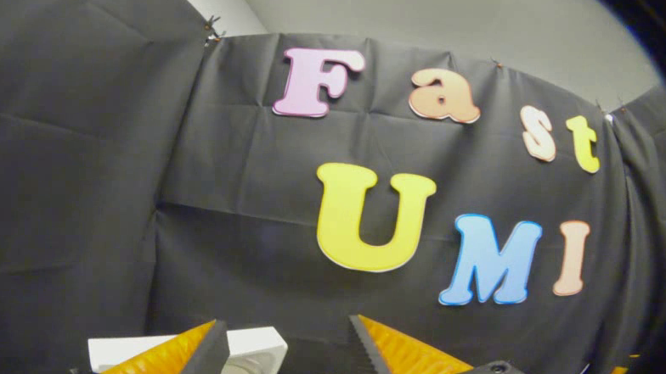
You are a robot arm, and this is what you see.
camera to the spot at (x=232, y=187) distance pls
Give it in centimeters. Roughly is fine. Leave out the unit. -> 79
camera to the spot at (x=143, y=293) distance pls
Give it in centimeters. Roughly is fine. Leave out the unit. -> 67
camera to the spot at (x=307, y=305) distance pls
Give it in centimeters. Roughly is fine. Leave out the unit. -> 73
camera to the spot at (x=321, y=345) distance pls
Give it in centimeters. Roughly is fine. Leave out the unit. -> 70
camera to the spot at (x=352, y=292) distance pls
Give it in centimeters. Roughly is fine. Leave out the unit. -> 74
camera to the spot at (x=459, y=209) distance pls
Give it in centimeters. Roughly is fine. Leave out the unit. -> 78
